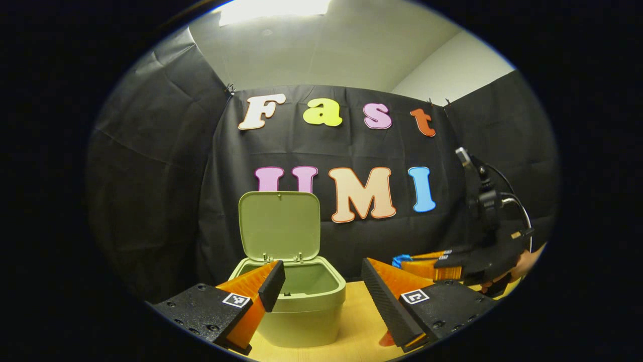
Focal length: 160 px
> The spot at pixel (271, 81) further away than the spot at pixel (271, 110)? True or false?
true
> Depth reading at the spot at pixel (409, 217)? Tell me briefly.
Estimated at 69.3 centimetres.
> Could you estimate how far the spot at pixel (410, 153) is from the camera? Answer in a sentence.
That's 75.7 centimetres.
